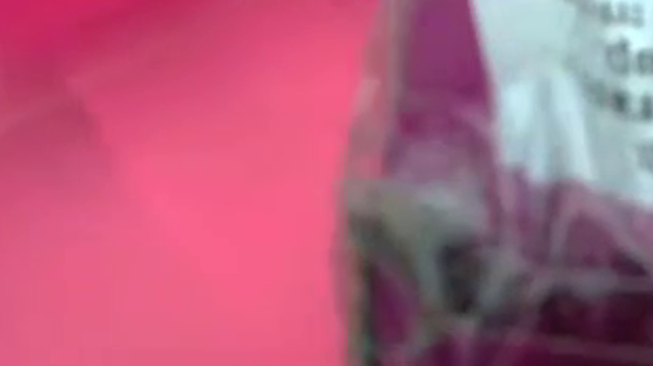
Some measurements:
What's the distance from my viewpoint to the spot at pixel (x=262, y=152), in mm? 230 millimetres
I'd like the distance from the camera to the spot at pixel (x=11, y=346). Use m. 0.221 metres
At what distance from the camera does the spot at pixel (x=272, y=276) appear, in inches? 8.6 inches
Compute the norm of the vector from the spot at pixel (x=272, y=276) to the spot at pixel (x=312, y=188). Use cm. 3.1 centimetres
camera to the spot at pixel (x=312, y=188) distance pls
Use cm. 22.5 centimetres
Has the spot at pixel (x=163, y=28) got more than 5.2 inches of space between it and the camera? yes
